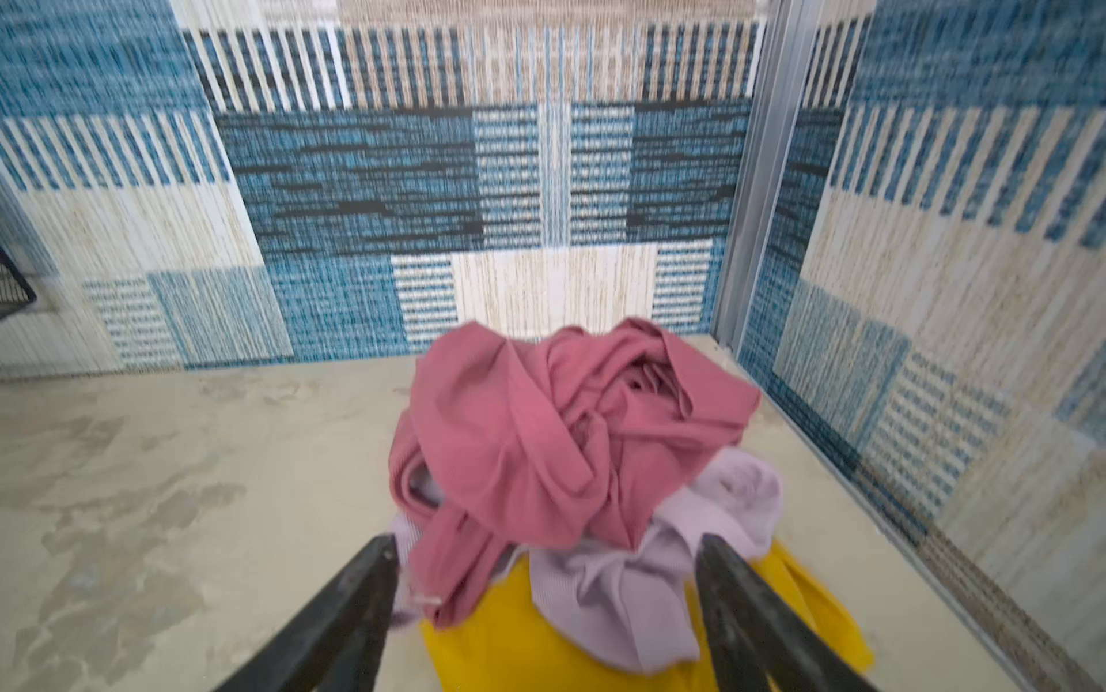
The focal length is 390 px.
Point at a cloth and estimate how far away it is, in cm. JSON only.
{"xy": [562, 431], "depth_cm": 20.8}
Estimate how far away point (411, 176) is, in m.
0.426
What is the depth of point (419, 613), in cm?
20.1
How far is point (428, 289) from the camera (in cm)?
48.3
